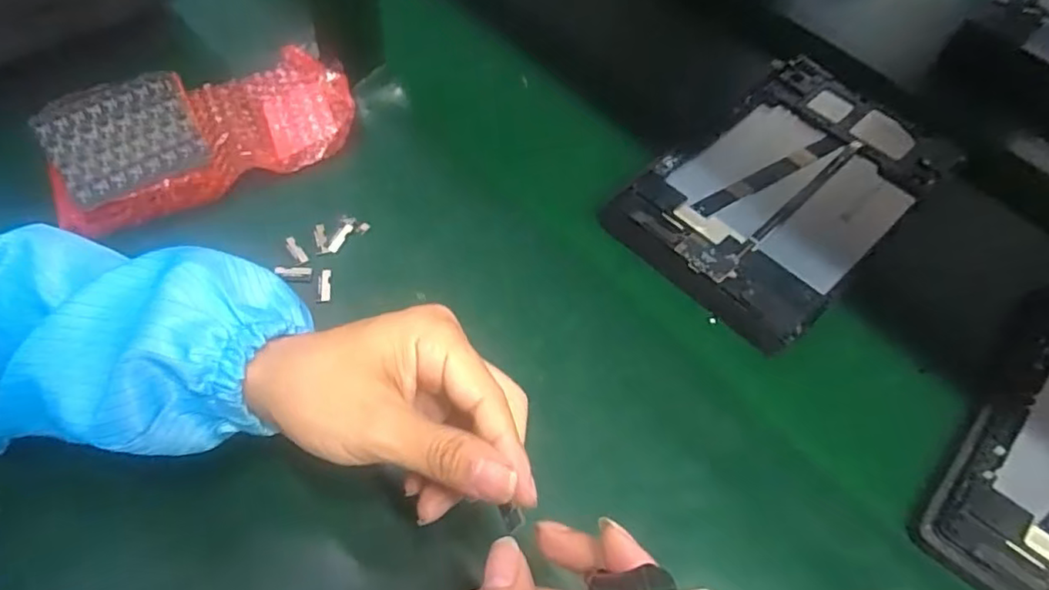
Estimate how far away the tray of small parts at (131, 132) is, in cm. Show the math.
Edge pixels: (47, 163), (190, 107)
Real size ≈ 11.2 cm
Size in the image = √((190 − 47)² + (163 − 107)²) = 154 px
Focal length ≈ 600 px
Depth = focal length × real size ÷ size in the image = 600 × 11.2 ÷ 154 = 43.6 cm
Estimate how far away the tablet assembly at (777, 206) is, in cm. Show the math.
Edge pixels: (859, 96), (684, 293)
Real size ≈ 19.2 cm
Size in the image = √((859 − 684)² + (293 − 96)²) = 264 px
Depth = focal length × real size ÷ size in the image = 600 × 19.2 ÷ 264 = 43.6 cm
